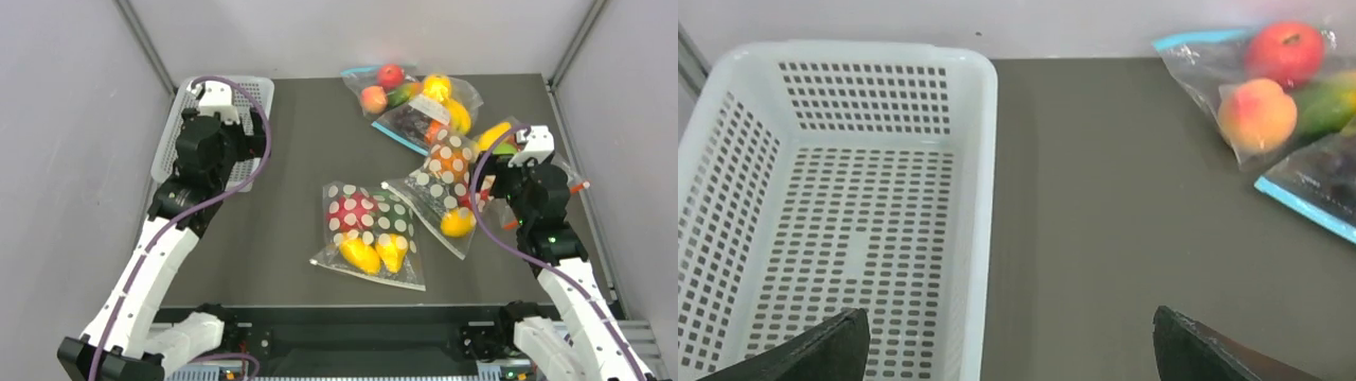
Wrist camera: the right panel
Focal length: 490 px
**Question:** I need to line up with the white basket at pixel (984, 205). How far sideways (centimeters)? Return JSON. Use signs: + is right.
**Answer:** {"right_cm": -2.0}

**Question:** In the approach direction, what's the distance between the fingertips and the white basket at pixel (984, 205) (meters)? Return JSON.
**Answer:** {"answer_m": 0.199}

